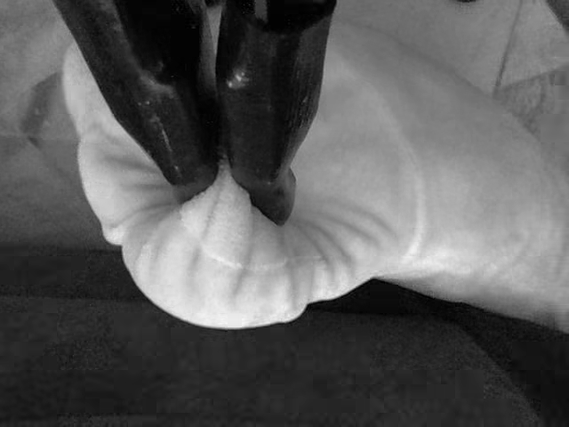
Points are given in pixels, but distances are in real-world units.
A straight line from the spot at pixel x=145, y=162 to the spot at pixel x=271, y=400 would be 6 inches long.
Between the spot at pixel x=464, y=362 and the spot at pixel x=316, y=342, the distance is 4 inches.
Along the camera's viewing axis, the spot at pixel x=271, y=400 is 8 inches out.
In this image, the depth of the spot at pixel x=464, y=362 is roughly 10 inches.
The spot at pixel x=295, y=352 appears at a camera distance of 9 inches.
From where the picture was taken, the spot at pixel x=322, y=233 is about 4 inches away.
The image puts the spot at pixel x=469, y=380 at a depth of 9 inches.
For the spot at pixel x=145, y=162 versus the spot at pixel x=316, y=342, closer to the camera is the spot at pixel x=145, y=162.
